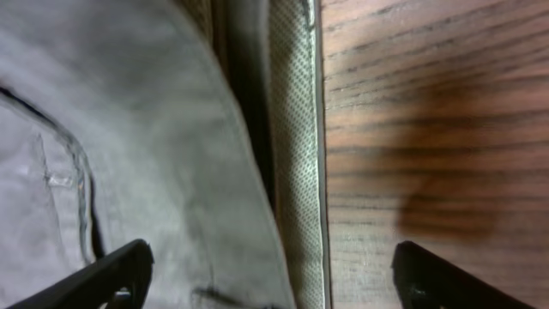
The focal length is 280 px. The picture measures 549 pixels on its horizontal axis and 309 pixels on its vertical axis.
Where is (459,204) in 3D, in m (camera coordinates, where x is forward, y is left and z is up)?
(0.096, -0.065, -0.018)

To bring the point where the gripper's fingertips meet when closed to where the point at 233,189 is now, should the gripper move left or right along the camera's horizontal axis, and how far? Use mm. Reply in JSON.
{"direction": "left", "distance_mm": 18}

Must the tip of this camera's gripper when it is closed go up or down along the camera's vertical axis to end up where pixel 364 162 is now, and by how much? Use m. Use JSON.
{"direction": "up", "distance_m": 0.031}

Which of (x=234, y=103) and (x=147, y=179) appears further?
(x=147, y=179)

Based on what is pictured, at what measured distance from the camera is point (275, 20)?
100 millimetres

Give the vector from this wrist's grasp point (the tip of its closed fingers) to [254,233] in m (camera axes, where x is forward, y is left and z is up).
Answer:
(0.041, 0.008, -0.004)

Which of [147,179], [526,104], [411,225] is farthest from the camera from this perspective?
[147,179]

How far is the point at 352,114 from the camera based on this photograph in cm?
10.0

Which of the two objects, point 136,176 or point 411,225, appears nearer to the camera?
point 411,225

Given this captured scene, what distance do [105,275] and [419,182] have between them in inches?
3.97

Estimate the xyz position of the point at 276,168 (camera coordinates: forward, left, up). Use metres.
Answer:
(0.117, -0.002, -0.006)

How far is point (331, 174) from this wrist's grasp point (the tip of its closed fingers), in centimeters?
3.8

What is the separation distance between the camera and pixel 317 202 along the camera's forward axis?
114mm

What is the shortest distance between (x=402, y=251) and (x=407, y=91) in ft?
0.170

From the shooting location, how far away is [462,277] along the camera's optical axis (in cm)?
6.5

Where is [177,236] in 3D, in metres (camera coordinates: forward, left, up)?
(0.157, 0.054, -0.047)

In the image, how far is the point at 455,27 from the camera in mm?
83

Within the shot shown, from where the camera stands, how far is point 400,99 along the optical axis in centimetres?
9.3

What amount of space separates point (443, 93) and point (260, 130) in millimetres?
67

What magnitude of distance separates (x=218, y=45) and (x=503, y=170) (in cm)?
11.3

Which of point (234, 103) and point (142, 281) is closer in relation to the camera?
point (142, 281)

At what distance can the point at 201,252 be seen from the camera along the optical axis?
0.155m

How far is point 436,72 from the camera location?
88 millimetres

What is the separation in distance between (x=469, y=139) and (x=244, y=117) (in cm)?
8.2

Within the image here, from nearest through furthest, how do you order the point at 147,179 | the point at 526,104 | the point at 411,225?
1. the point at 526,104
2. the point at 411,225
3. the point at 147,179

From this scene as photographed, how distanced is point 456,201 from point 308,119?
0.059m

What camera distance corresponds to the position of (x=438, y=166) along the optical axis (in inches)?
3.74
